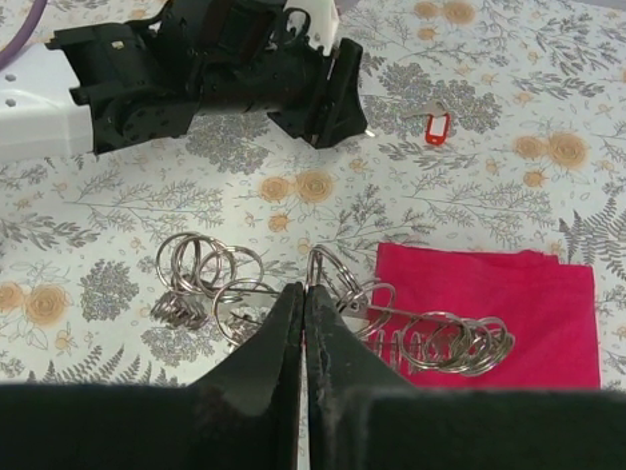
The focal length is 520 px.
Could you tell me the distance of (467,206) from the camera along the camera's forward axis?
0.544 m

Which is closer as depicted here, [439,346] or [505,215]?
[439,346]

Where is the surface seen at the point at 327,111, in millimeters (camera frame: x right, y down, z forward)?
(13, -112, 471)

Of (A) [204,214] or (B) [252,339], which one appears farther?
(A) [204,214]

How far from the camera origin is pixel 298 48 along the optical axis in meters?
0.443

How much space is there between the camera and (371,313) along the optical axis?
0.486m

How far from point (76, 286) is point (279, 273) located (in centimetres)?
19.9

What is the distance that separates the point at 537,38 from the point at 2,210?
2.108 feet

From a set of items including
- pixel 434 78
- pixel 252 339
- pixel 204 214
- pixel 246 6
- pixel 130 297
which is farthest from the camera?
pixel 434 78

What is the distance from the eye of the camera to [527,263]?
1.651 feet

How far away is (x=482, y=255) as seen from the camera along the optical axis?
507mm

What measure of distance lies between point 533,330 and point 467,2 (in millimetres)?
421

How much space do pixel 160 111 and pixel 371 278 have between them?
10.01 inches

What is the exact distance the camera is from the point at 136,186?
55.0 centimetres

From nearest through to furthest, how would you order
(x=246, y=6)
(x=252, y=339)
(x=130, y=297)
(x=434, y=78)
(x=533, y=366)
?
(x=252, y=339), (x=246, y=6), (x=533, y=366), (x=130, y=297), (x=434, y=78)

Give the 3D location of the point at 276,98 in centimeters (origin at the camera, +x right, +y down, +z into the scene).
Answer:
(-3.1, -11.6, 44.2)

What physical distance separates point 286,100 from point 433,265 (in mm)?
203

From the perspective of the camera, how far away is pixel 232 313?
0.494 metres

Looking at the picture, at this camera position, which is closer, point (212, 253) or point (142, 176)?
point (212, 253)

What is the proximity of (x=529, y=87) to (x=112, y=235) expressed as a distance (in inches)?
19.36

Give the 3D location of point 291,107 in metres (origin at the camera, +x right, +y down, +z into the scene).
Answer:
(-0.019, -0.115, 0.470)

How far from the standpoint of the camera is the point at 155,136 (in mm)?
385

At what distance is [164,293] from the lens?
504 millimetres
